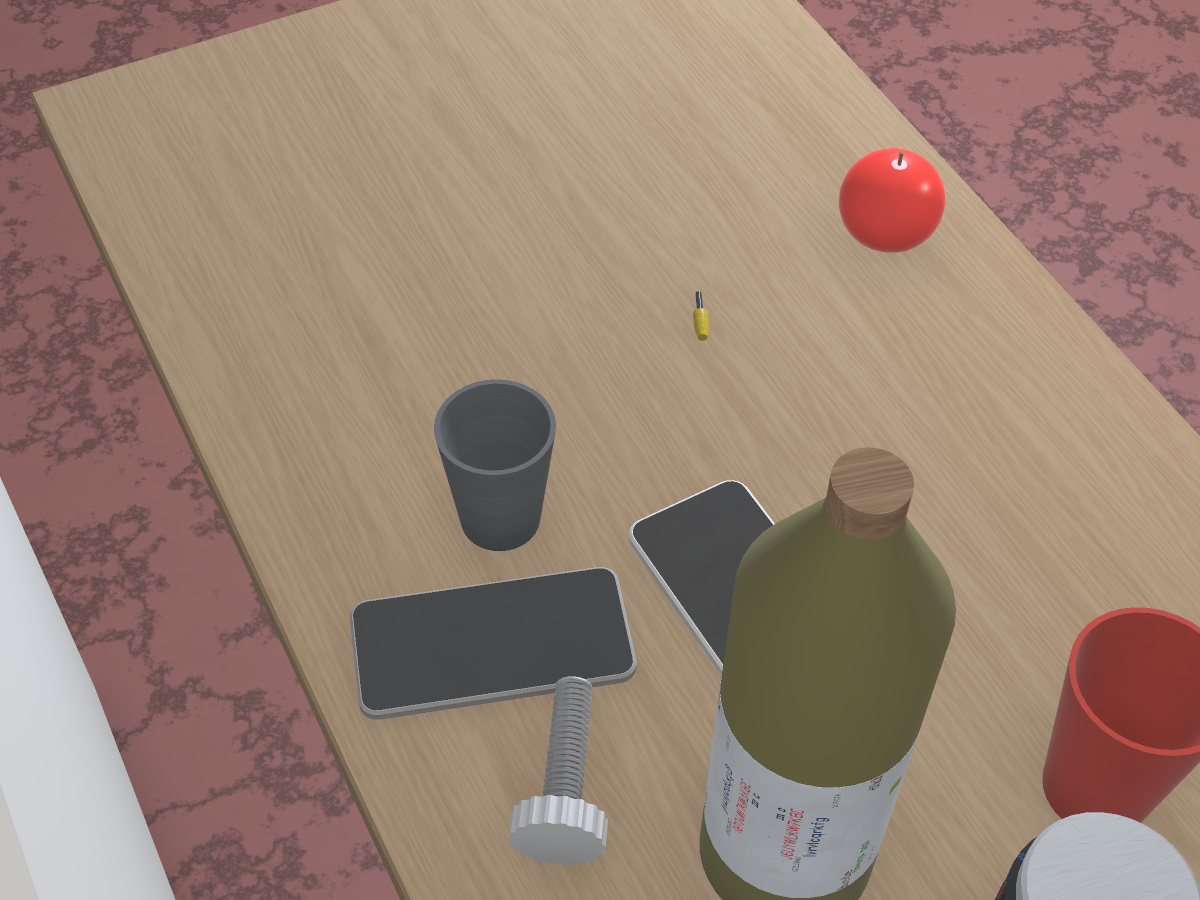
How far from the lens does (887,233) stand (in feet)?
3.521

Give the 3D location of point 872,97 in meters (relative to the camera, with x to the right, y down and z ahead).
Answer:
(0.194, -0.252, 1.205)

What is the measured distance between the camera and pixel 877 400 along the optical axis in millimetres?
1034

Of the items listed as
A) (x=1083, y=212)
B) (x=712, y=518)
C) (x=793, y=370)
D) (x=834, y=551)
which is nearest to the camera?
(x=834, y=551)

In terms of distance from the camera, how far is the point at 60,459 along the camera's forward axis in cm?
195.4

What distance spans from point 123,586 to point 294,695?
0.242 meters

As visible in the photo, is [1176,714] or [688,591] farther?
[688,591]

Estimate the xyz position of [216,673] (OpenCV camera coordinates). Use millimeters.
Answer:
(-405, 236, 1783)

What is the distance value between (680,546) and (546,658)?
0.344 feet

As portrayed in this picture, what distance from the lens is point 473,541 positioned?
0.964 meters

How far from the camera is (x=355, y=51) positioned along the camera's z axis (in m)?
1.229

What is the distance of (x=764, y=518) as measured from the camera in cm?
96.9

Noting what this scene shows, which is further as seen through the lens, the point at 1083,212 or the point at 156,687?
the point at 1083,212

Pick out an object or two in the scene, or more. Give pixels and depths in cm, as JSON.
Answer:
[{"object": "cup", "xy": [496, 442], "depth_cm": 96.0}, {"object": "bottle", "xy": [823, 689], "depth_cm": 64.4}]

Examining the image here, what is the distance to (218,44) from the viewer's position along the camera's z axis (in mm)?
1232

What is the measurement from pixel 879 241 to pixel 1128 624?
0.350m

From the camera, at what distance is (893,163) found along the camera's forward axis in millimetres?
1072

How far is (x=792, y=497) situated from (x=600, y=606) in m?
0.139
